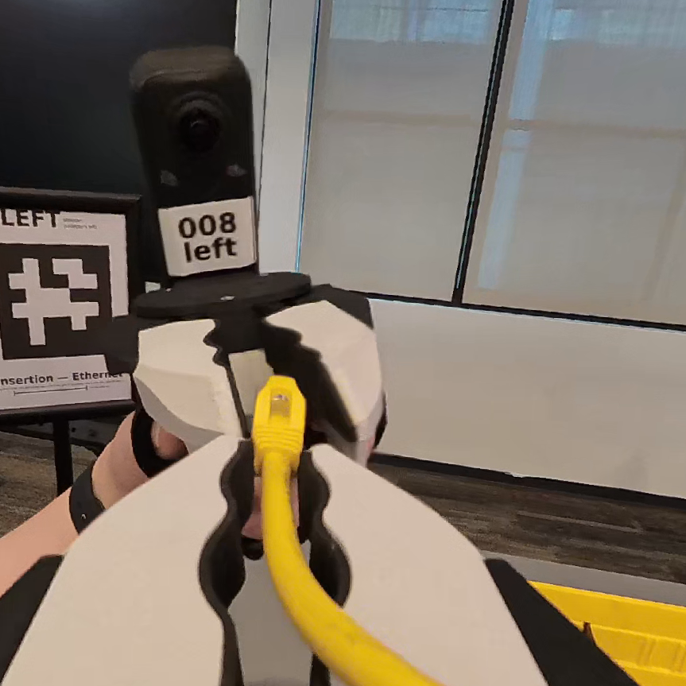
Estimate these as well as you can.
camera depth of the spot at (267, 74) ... 2846 millimeters.
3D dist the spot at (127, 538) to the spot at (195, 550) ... 11 millimeters.
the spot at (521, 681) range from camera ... 71 millimeters.
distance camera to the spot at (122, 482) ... 297 millimeters.
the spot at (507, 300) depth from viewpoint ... 2917 millimeters.
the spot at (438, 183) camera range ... 2890 millimeters.
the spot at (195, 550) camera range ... 90 millimeters.
